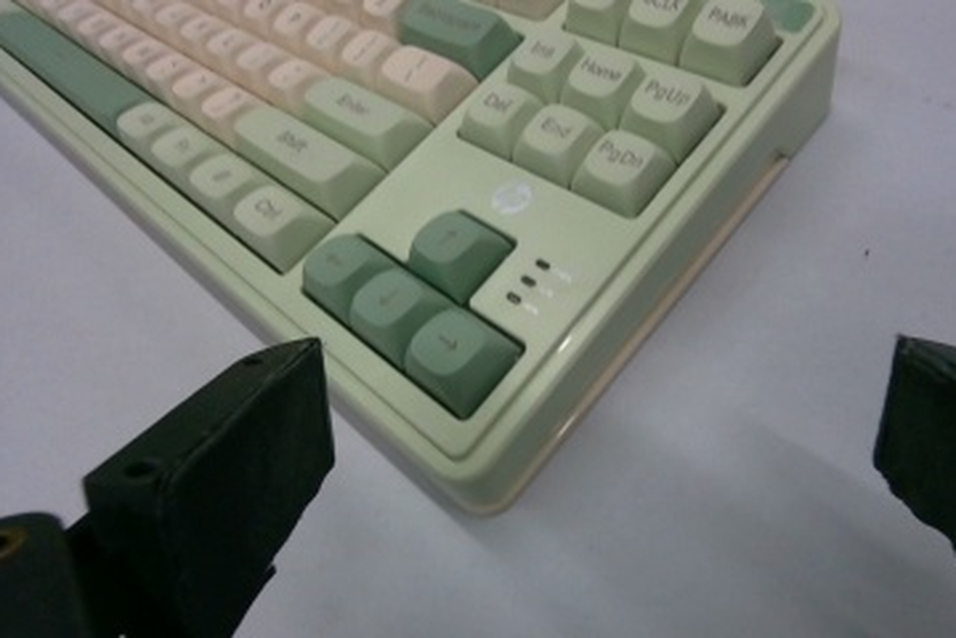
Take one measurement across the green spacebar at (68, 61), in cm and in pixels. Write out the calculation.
True span: about 1.7 cm
Edges: (51, 84), (79, 48)
Span in the image = sqrt((79 - 51)^2 + (84 - 48)^2) = 46 px
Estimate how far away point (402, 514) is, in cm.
12.8
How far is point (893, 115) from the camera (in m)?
0.167
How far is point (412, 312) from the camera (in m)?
0.120
